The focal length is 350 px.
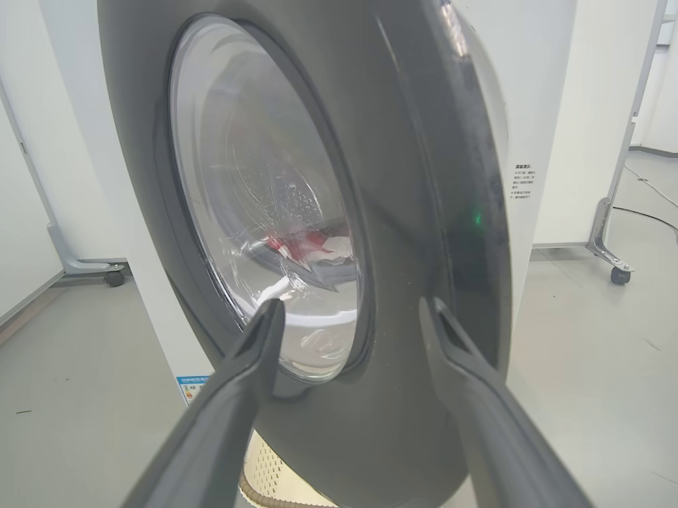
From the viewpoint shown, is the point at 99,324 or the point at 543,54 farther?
the point at 99,324

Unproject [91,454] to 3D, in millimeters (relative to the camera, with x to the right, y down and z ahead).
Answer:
(-400, 323, 537)

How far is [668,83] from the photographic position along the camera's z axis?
226.3 cm

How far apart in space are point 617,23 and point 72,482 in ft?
4.63

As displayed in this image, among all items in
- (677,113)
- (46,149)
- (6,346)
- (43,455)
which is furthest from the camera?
(677,113)

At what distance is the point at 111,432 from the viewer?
577mm

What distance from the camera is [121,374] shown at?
70.5cm

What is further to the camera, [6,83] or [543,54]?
[6,83]

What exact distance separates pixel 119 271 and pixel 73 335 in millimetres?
312

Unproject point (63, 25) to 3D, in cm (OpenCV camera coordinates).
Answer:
(-25.4, -21.2, 31.9)

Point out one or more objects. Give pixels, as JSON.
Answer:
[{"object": "clothes", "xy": [306, 245]}]

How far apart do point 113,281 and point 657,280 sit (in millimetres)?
1784

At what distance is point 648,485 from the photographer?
533 millimetres

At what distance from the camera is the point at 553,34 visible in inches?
13.89

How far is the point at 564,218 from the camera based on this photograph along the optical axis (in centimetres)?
103.3

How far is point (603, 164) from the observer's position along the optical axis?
93.5 cm

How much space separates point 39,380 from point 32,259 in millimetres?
480

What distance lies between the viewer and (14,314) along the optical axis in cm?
84.7
